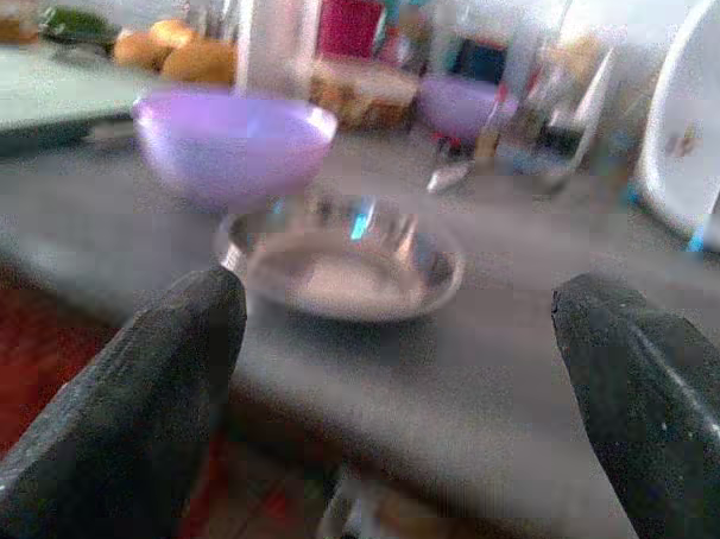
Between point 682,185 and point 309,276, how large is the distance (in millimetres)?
406

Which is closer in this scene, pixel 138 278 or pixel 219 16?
pixel 138 278

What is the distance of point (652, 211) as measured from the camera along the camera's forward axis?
0.536m

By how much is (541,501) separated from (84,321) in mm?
229

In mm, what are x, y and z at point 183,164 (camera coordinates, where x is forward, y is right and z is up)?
(290, -107, 64)

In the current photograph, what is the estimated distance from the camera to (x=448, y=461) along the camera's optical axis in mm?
191

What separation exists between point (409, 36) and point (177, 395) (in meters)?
0.786

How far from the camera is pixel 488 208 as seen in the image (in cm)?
45.0

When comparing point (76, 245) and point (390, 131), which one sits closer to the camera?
point (76, 245)

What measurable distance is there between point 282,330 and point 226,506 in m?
0.774

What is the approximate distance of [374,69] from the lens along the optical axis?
0.629 meters

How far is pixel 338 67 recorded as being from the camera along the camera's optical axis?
590mm

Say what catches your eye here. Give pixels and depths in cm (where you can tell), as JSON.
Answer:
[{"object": "lilac bowl", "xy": [233, 140]}, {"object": "steel dish", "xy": [343, 255], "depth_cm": 28.5}]

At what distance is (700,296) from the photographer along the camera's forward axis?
37.2 cm

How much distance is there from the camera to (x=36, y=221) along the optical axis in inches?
11.16

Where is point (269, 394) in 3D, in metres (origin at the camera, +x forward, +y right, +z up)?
(0.209, -0.040, -0.055)

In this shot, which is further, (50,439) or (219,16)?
(219,16)

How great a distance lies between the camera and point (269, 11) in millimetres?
468
